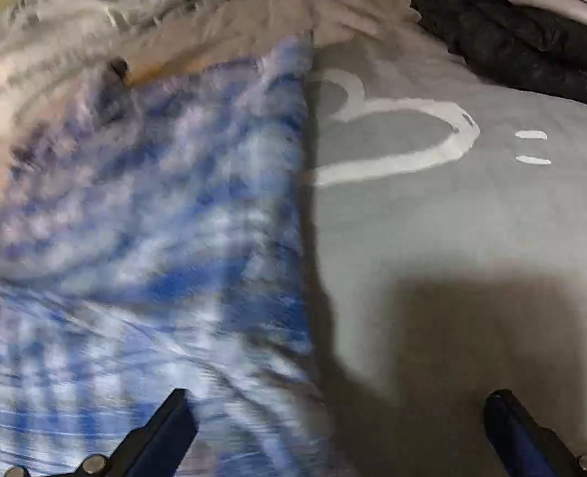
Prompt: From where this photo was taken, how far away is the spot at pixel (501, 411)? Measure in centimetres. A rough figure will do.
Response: 8

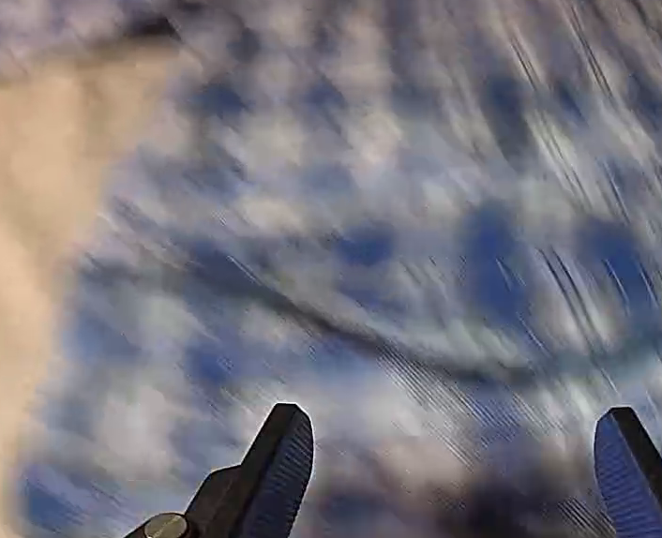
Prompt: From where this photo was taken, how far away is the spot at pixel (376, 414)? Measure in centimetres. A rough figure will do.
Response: 17

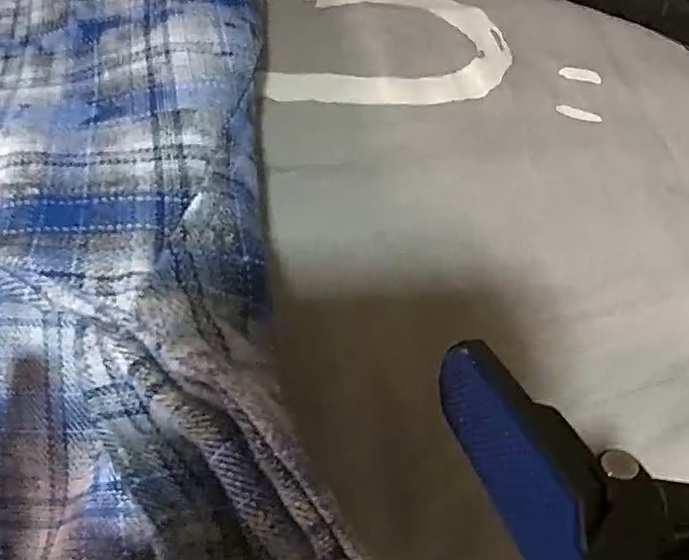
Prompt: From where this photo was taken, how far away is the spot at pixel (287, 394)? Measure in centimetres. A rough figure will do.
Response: 15

